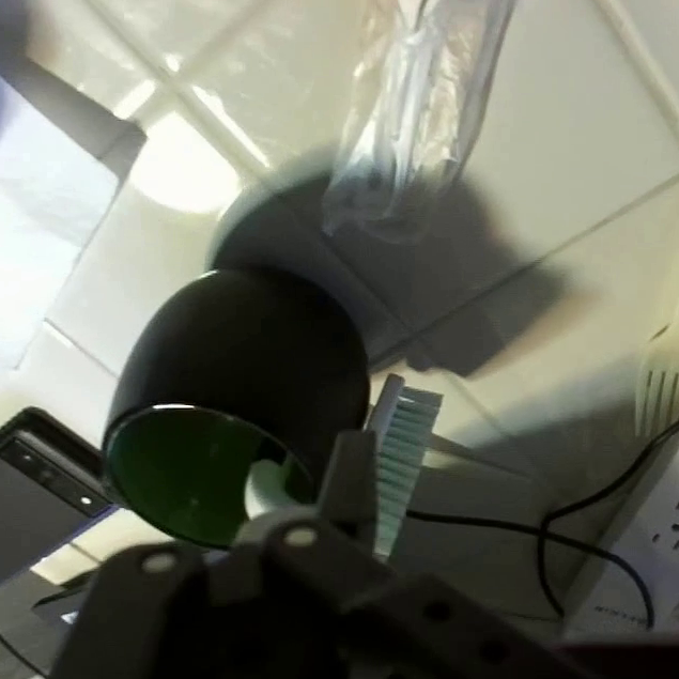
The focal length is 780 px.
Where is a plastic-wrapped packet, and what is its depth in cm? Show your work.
Location: (434, 29)
Edge pixels: (353, 96), (480, 124)
Apparent size = sqrt((480 - 353)**2 + (124 - 96)**2) = 130 px
True size ~ 5.2 cm
Depth = focal length * true size / apparent size = 780 * 5.2 / 130 = 31.2 cm
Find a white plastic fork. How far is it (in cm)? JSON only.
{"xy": [672, 346], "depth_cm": 37.1}
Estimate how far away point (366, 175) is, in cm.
32.2
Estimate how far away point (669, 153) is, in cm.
31.4
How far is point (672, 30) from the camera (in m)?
0.284
